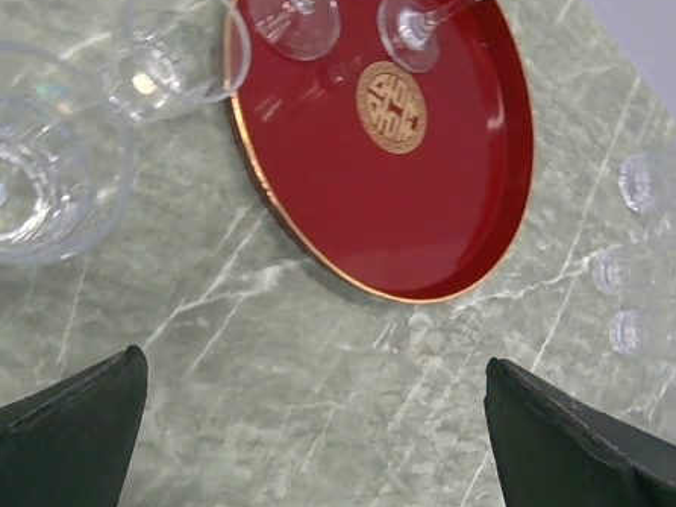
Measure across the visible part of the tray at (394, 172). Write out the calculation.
Physical size ≈ 21.4 cm
Edges: (340, 39), (493, 267)
Apparent size = √((493 − 340)² + (267 − 39)²) = 275 px
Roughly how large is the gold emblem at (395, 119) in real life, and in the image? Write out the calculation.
Physical size ≈ 7.0 cm
Edges: (376, 62), (406, 152)
Apparent size = √((406 − 376)² + (152 − 62)²) = 95 px
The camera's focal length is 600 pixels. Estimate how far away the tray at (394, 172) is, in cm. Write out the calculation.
Depth = focal length × physical size / apparent size = 600 × 21.4 / 275 = 46.7 cm
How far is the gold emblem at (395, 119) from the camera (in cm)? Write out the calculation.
Depth = focal length × physical size / apparent size = 600 × 7.0 / 95 = 44.2 cm
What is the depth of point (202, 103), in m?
0.362
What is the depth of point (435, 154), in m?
0.481
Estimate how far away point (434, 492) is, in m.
0.469
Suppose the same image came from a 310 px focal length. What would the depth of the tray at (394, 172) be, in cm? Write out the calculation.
Depth = focal length × physical size / apparent size = 310 × 21.4 / 275 = 24.1 cm
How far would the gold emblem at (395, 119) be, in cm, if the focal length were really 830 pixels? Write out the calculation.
Depth = focal length × physical size / apparent size = 830 × 7.0 / 95 = 61.2 cm
